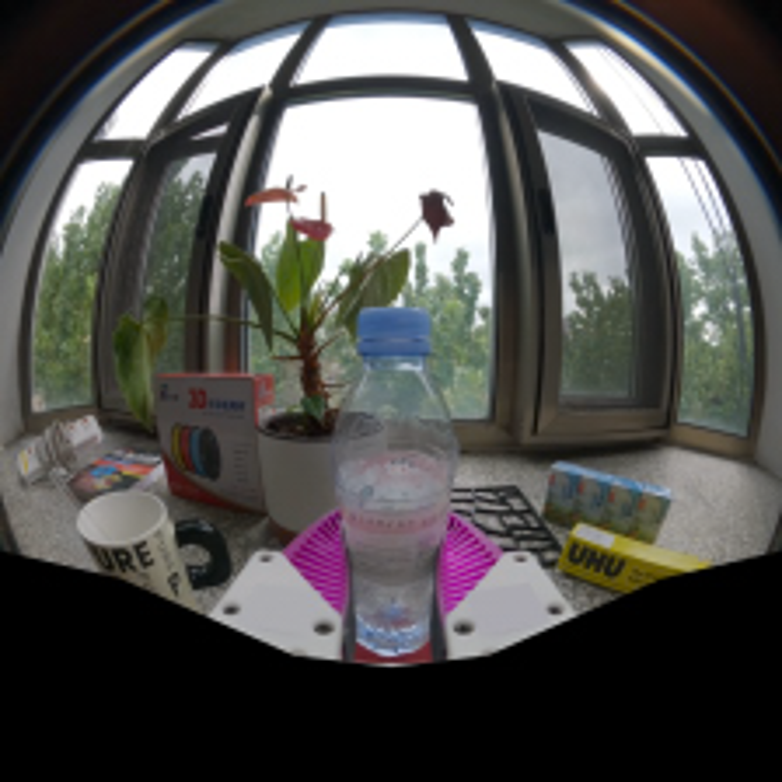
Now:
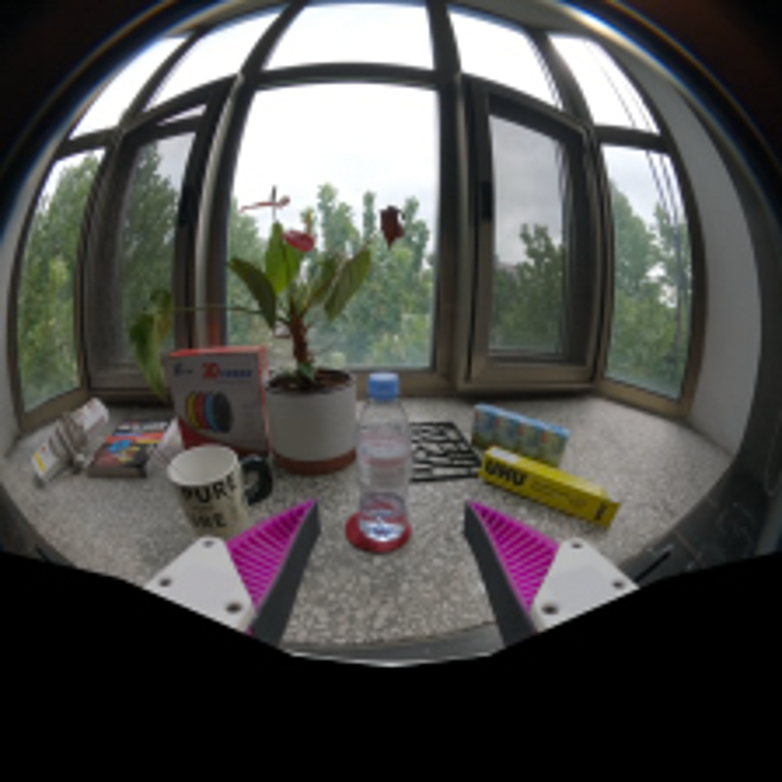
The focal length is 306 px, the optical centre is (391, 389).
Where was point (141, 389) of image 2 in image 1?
[148, 417]
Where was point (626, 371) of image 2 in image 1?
[697, 414]
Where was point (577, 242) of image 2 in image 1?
[642, 267]
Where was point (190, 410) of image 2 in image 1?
[175, 445]
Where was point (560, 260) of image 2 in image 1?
[625, 289]
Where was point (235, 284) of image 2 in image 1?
hidden
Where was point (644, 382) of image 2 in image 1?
[714, 423]
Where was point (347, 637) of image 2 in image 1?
out of view
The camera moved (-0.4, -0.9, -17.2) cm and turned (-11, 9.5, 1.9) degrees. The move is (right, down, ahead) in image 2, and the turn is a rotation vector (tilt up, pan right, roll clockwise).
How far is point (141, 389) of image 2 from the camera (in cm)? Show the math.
Same point in image 1: (148, 417)
Lens distortion: too large to triangulate
Estimated depth ≈ 70.8 cm
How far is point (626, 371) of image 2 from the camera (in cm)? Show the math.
Same point in image 1: (697, 414)
Lens distortion: too large to triangulate
Estimated depth ≈ 92.0 cm
